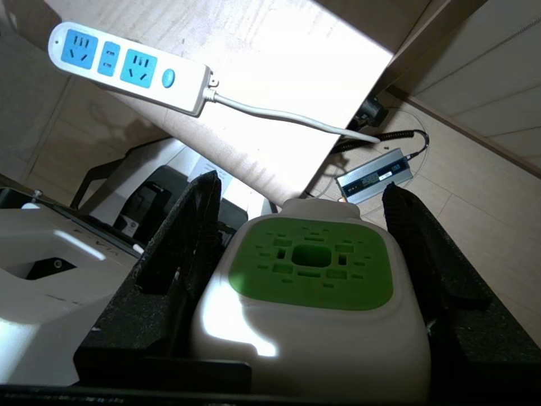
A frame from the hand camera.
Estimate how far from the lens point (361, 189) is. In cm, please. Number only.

109.8

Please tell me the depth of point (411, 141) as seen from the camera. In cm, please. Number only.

110.0

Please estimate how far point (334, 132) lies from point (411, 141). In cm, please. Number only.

79.7

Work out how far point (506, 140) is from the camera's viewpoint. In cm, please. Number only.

96.0

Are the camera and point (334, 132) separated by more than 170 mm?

Yes.

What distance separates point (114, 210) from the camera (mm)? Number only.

918

